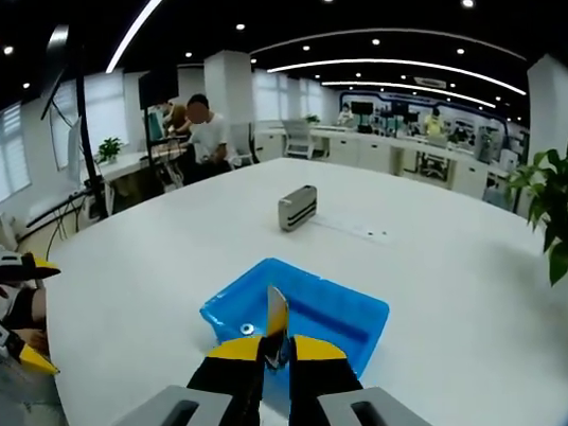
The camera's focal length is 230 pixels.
From the lens, the container located at [325, 312] is about twenty-five centimetres away.
From the lens, the washer located at [248, 329] is about twenty-four centimetres away.
From the lens, the spot at pixel [393, 234] is about forty-three centimetres away.
From the lens, the spot at pixel [324, 357] is about eight centimetres away.
From the lens, the spot at pixel [193, 147] is about two hundred forty-one centimetres away.
From the lens, the spot at pixel [174, 176] is about two hundred seventeen centimetres away.
